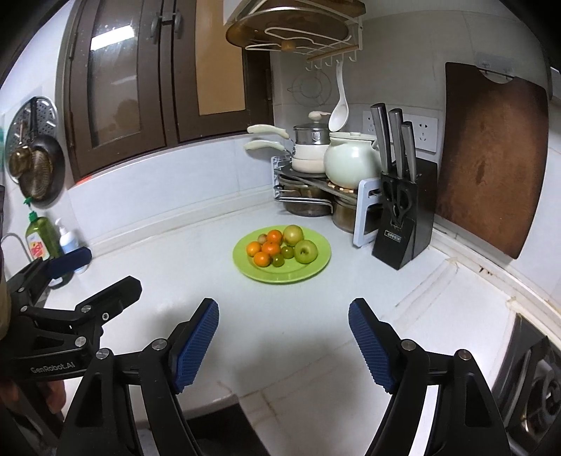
Under 5cm from the camera, pixel [374, 324]?
Answer:
Nope
Pixel [116, 163] is how far from the camera? No need to be exact.
Answer:
52cm
I want to know how far pixel [247, 425] is from the camera. No need to be exact.
Answer:
21cm
Camera-to-pixel [209, 255] range? No need to be exact.
Answer:
52cm
Tell me how far into the scene pixel [442, 284] sits, measured from the camera. No need to be exact.
Answer:
37cm
Depth to pixel [353, 208], please. No need to be exact.
Answer:
52cm
